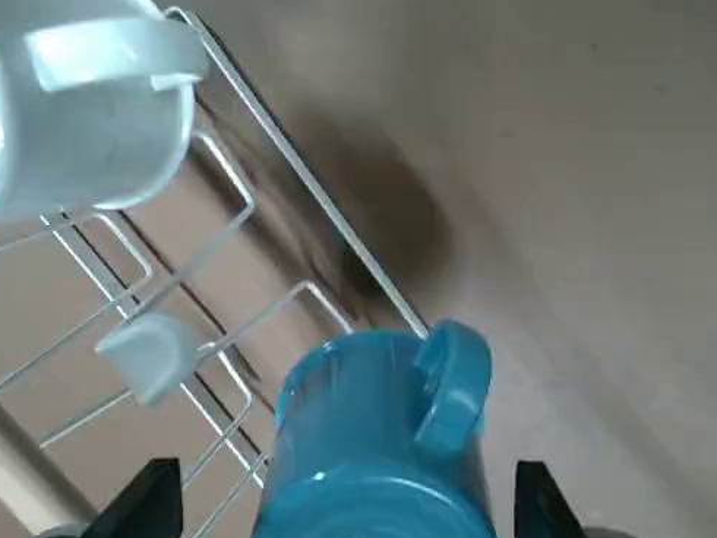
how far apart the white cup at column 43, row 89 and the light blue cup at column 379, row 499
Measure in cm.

12.4 cm

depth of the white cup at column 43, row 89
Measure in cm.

13.2 cm

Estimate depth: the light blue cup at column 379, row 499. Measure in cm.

13.7 cm

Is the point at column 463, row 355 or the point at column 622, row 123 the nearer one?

the point at column 463, row 355

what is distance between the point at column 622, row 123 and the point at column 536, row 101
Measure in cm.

4.1 cm

